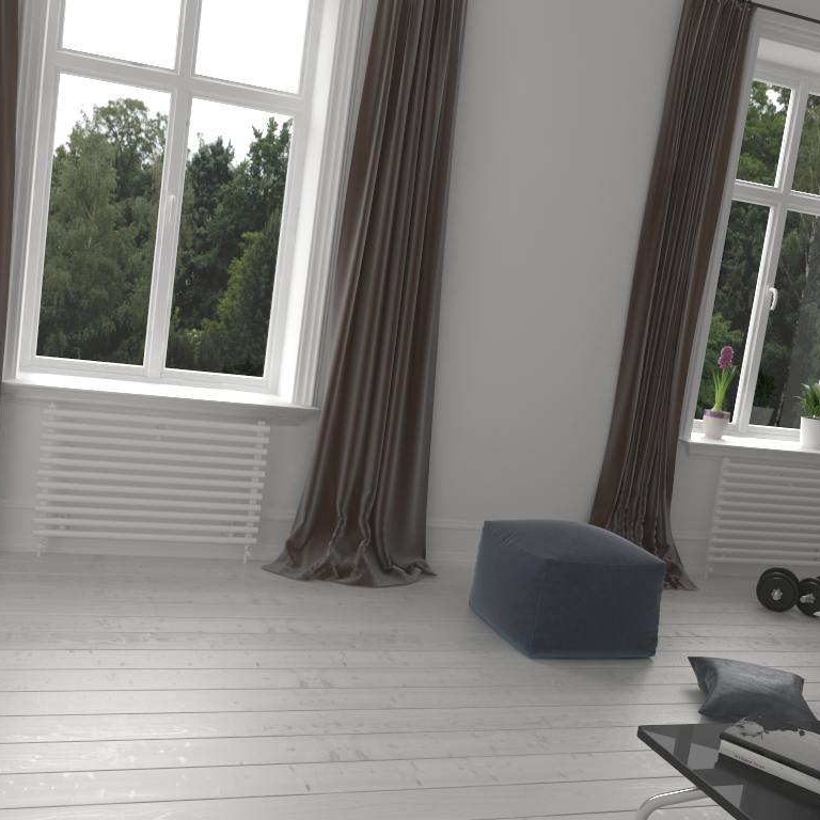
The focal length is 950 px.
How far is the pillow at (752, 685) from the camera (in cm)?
308.0
